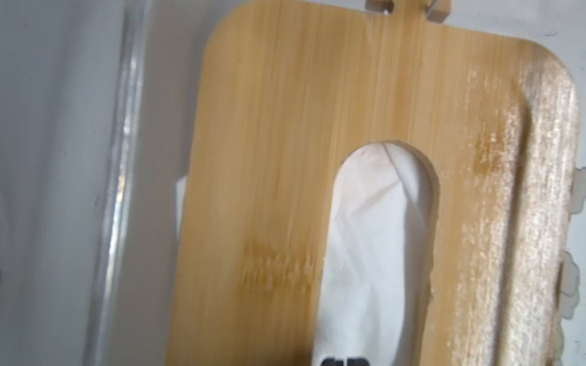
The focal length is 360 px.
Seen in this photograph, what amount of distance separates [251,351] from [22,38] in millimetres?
181

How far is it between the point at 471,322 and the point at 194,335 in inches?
2.93

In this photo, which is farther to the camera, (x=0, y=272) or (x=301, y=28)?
(x=0, y=272)

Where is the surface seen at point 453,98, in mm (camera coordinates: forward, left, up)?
(93, -45, 22)

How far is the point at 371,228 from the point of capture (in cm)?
10.5

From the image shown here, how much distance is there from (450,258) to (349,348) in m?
0.04

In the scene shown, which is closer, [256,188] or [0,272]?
[256,188]

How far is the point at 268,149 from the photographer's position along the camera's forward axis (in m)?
0.10

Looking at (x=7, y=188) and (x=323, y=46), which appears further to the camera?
(x=7, y=188)

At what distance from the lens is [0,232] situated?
0.18m

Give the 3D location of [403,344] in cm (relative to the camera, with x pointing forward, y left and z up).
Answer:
(9.9, -3.2, -4.3)

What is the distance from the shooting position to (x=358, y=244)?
0.10 metres

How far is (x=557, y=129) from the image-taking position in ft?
0.29

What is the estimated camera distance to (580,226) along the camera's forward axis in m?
0.17

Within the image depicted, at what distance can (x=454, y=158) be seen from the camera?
9.3 centimetres

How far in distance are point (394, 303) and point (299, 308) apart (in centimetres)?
2.8

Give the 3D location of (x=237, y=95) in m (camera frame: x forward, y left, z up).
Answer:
(0.100, 0.014, 0.022)

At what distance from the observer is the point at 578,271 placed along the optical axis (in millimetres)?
167

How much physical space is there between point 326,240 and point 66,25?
17.0 centimetres

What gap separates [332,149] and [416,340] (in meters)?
0.06

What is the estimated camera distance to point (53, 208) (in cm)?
18.9
